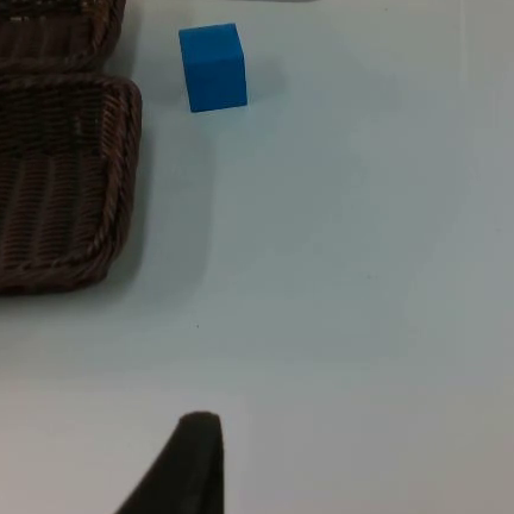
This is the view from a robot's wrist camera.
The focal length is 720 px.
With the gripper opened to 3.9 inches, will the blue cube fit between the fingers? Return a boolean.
True
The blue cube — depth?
From the viewpoint of this photo, the blue cube is 23.1 inches away.
